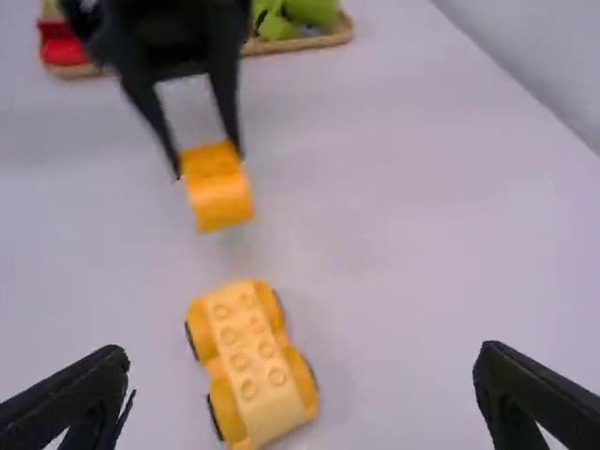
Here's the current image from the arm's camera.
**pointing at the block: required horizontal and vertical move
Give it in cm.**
4.6 cm to the left, 0.8 cm up

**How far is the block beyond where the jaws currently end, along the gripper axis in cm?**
Approx. 11.4 cm

